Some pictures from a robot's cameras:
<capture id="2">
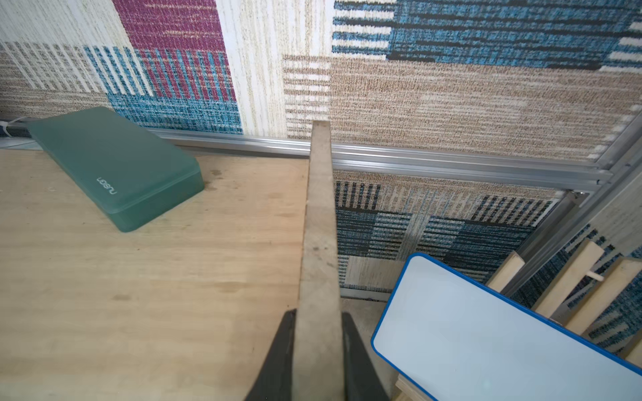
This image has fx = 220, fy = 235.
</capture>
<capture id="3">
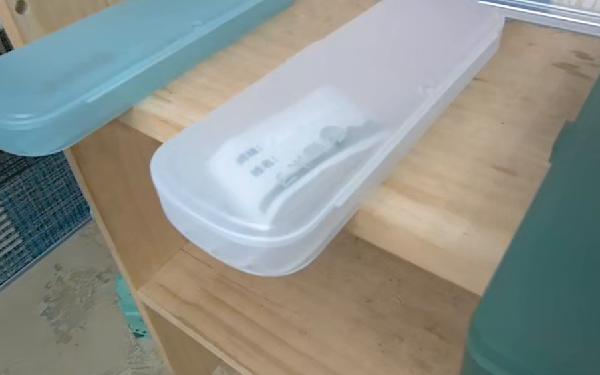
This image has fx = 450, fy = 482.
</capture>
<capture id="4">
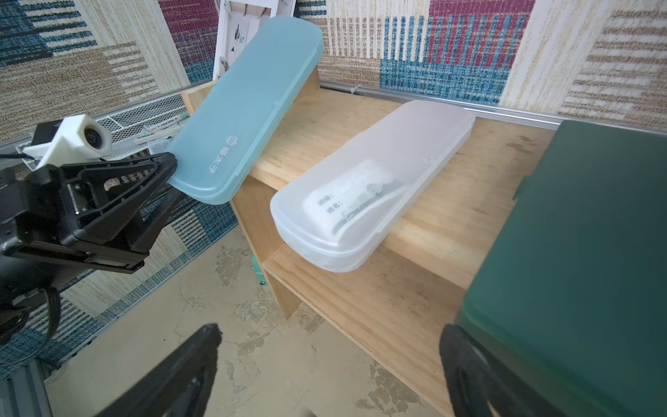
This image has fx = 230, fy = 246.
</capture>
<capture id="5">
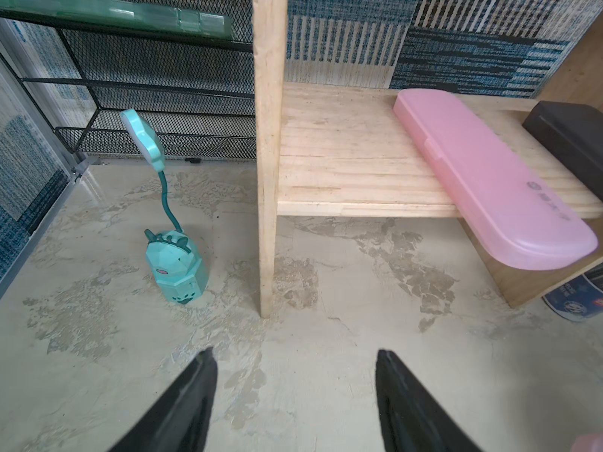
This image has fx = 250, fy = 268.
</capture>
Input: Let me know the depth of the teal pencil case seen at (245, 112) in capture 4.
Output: Somewhere near 22.6 cm.
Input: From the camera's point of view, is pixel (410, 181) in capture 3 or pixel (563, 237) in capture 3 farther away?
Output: Pixel (410, 181) in capture 3 is more distant.
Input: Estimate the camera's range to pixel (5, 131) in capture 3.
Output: Around 20.1 cm.
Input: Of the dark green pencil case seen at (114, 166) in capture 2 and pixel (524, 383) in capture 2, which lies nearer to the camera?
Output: The closer one is the dark green pencil case seen at (114, 166) in capture 2.
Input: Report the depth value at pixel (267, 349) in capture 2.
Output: 11.8 cm.
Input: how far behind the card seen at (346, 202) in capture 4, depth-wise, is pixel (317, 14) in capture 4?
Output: By about 32.7 cm.
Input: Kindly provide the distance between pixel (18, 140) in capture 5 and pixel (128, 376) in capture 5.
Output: Around 42.1 cm.
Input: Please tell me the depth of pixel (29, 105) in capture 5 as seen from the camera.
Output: About 41.5 cm from the camera.
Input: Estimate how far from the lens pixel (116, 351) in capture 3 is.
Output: Depth: 62.6 cm.
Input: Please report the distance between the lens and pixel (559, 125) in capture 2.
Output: The depth is 32.1 cm.
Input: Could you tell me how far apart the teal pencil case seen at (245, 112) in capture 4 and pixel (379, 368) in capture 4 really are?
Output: Estimated: 49.8 cm.
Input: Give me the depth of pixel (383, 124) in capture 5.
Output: Depth: 27.5 cm.
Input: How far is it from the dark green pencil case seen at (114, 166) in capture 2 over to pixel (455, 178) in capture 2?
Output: roughly 41.3 cm
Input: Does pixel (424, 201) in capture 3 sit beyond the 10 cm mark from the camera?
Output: yep
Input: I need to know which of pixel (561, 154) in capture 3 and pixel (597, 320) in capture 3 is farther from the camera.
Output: pixel (561, 154) in capture 3
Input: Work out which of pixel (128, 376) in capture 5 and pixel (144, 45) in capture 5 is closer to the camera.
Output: Pixel (128, 376) in capture 5 is in front.
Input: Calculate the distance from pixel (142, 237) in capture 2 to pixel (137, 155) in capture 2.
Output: Roughly 7.6 cm in a straight line.
